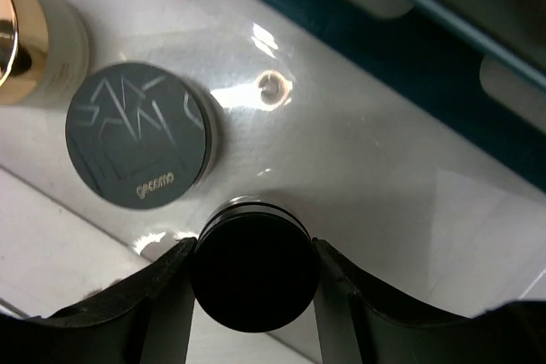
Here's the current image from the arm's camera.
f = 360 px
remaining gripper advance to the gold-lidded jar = 48 millimetres.
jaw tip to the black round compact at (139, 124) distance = 70 millimetres.
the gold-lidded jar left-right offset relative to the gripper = 84 millimetres to the left.
